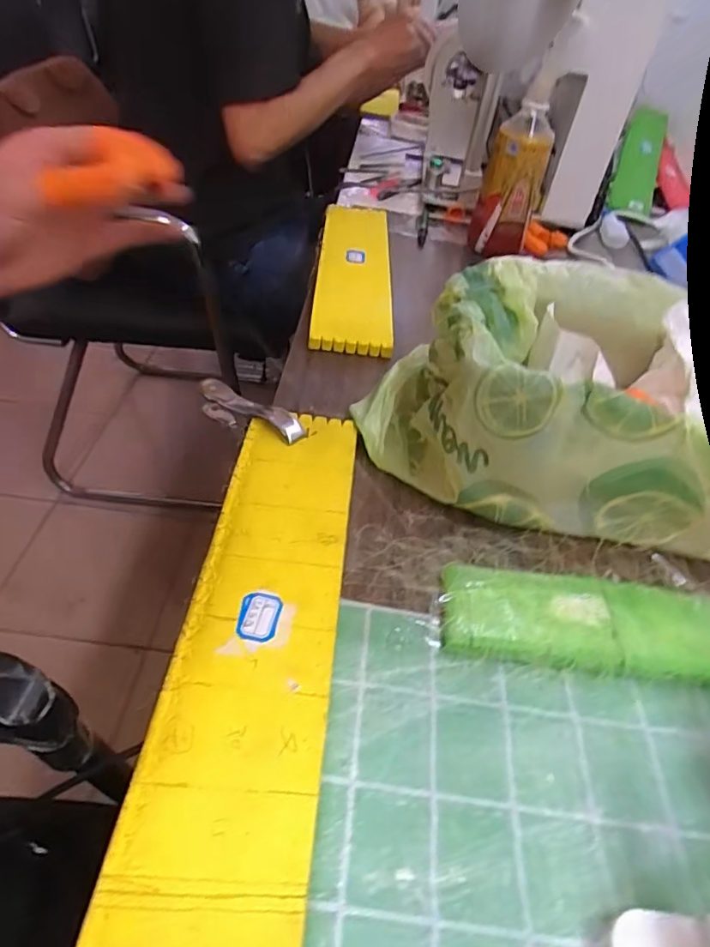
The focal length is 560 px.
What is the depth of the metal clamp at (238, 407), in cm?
44.5
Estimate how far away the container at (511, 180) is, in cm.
68.9
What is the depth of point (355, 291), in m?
0.634
